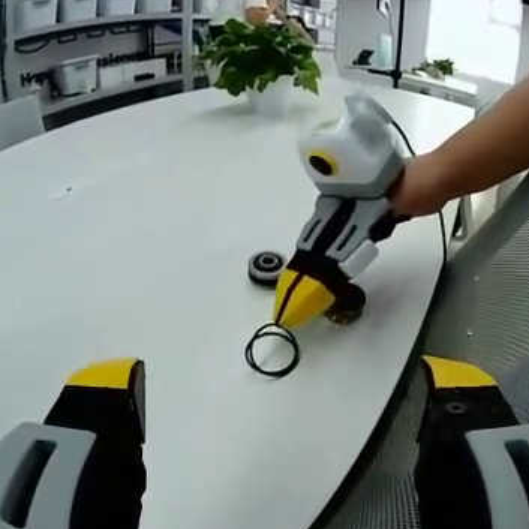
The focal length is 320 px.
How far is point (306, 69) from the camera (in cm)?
87.4
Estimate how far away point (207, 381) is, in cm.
22.5
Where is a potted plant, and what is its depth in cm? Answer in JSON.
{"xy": [257, 57], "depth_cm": 82.8}
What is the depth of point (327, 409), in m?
0.211
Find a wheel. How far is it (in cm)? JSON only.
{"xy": [265, 267], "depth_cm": 31.9}
